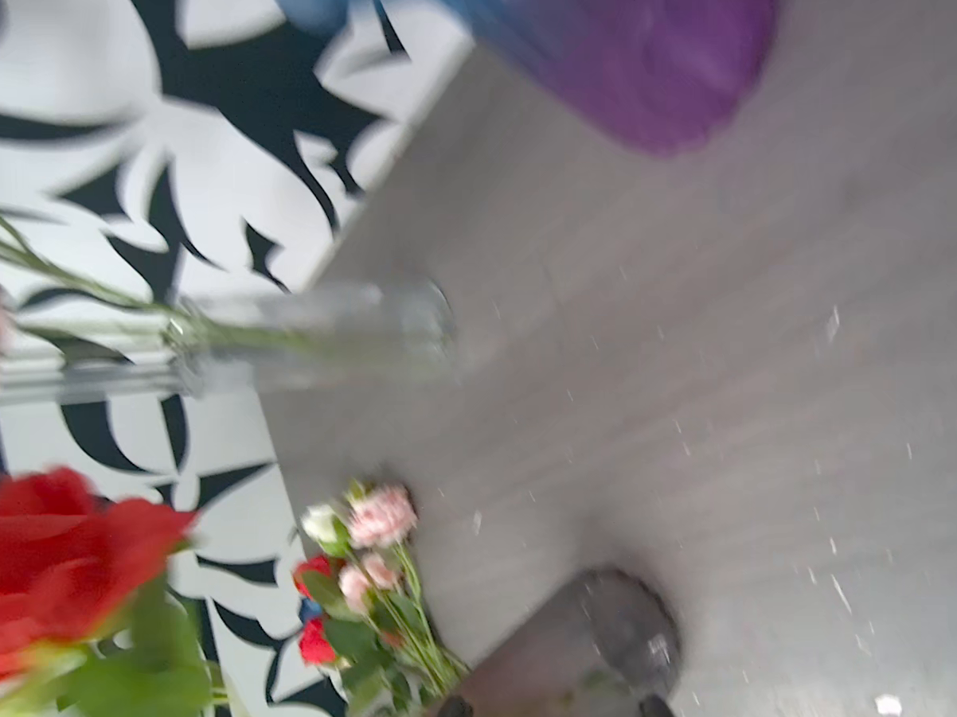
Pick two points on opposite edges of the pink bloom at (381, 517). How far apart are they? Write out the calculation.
Physical size ≈ 6.5 cm
Edges: (348, 527), (412, 508)
Size in pixels = √((412 − 348)² + (527 − 508)²) = 67 px
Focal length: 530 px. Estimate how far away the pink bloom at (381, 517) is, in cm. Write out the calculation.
Distance = focal length × physical size ÷ size in pixels = 530 × 6.5 ÷ 67 = 51.4 cm
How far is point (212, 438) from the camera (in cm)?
82.2
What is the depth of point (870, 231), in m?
0.260
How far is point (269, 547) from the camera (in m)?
0.828
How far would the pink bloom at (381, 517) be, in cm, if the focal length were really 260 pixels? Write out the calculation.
Distance = focal length × physical size ÷ size in pixels = 260 × 6.5 ÷ 67 = 25.2 cm
